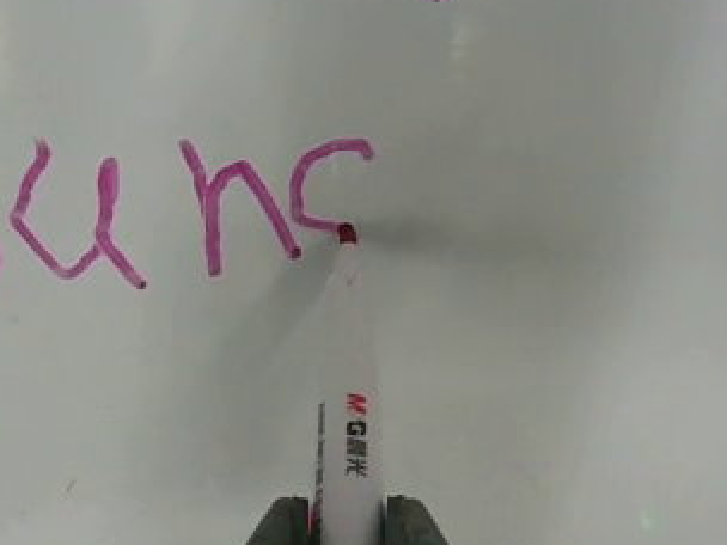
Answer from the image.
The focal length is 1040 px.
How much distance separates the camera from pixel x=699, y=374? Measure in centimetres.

20.3 cm.

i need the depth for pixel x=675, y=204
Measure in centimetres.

18.0 cm.

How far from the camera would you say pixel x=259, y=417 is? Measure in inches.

8.3 in.

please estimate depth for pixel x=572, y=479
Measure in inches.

8.7 in.

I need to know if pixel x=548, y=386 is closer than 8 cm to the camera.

No.

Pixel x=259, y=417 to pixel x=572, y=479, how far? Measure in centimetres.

7.0 cm.

